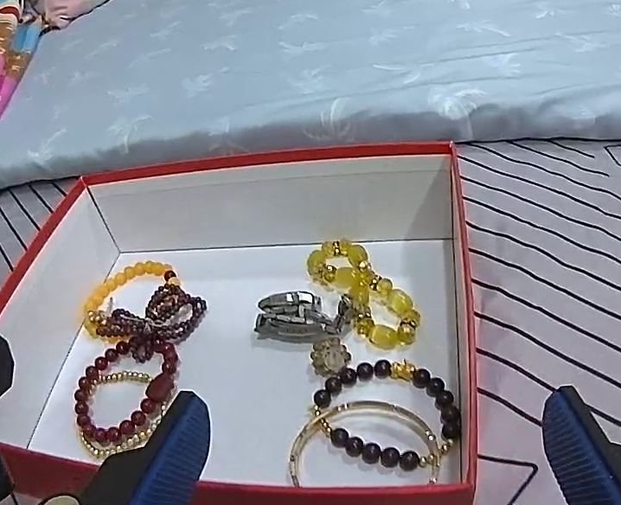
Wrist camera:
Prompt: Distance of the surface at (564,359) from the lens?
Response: approx. 23 centimeters

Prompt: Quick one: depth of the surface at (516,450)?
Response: approx. 20 centimeters

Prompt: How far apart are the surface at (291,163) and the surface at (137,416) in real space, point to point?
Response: approx. 15 centimeters

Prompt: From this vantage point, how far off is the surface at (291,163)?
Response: approx. 29 centimeters

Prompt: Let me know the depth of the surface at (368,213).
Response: approx. 30 centimeters

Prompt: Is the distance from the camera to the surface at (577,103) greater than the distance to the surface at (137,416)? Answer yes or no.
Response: yes

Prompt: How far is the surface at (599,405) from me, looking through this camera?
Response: approx. 21 centimeters

